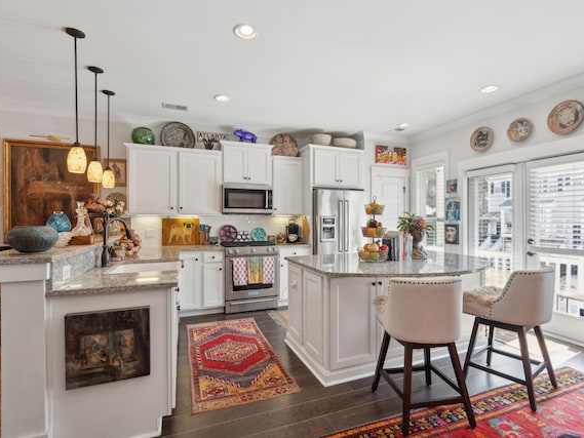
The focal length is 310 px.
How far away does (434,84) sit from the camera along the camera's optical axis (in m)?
3.26

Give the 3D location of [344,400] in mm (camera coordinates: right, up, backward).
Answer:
(377, -1297, -2193)

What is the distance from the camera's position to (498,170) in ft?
12.6

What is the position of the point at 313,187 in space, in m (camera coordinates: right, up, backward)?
(0.35, 0.50, -4.84)

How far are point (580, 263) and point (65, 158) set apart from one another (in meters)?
6.23

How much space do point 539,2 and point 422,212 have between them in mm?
3554

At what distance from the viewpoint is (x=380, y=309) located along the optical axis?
7.31ft

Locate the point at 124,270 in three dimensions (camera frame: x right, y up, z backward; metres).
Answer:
(-1.49, -0.46, -2.85)

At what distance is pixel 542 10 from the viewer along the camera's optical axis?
2035mm

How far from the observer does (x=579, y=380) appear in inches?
93.1

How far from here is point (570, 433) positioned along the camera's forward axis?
1791mm

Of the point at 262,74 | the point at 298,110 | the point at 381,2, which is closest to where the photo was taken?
the point at 381,2

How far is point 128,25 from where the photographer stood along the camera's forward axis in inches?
91.4

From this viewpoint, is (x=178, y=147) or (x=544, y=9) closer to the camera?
(x=544, y=9)

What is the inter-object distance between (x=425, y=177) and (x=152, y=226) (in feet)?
14.5

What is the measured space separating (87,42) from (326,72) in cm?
202

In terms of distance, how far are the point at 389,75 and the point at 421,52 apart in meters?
0.45

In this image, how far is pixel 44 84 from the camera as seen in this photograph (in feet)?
11.1

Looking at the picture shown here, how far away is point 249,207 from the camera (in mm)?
4734

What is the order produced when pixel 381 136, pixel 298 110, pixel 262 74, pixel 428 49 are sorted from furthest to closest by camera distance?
1. pixel 381 136
2. pixel 298 110
3. pixel 262 74
4. pixel 428 49

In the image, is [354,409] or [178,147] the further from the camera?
[178,147]

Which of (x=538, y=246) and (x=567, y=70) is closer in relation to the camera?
(x=567, y=70)

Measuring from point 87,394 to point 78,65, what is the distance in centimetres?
278
